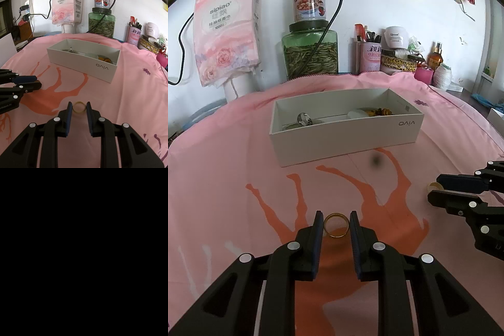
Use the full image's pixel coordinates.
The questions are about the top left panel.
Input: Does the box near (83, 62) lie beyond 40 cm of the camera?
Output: no
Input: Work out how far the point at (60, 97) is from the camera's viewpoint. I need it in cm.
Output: approximately 14.3 cm
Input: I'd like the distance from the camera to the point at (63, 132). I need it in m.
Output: approximately 0.062 m
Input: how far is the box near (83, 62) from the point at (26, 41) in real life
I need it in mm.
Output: approximately 554 mm
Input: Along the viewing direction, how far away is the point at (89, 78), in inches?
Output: approximately 6.9 in
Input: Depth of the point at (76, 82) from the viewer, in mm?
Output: approximately 168 mm
